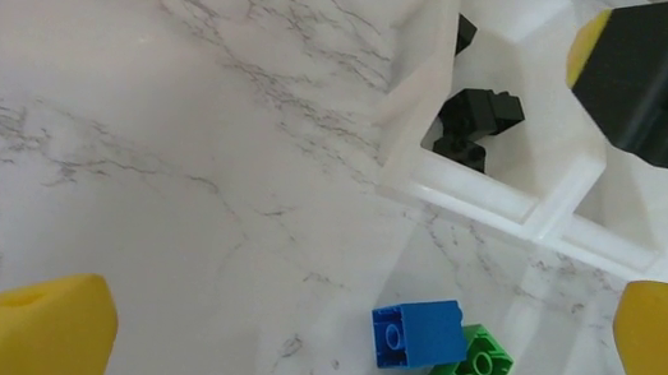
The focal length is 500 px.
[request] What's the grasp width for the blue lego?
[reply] The true width of the blue lego is 0.032m.
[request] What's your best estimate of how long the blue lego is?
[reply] The longest measurement of the blue lego is around 0.049m.
